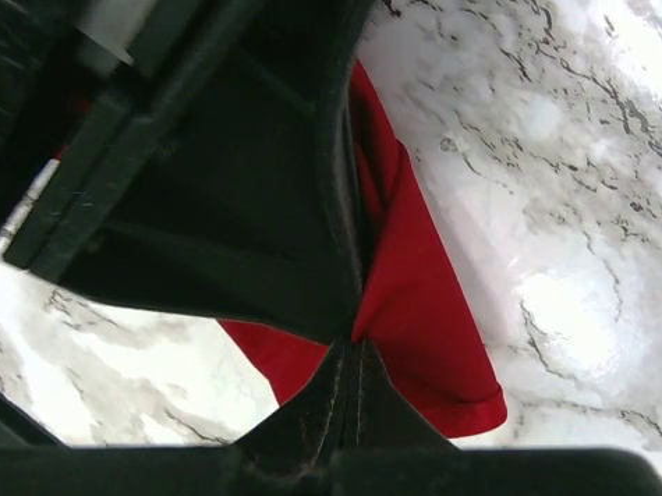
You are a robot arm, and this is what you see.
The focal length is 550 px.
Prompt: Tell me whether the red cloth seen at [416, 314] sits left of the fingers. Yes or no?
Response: no

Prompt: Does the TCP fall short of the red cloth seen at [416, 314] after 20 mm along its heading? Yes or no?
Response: no

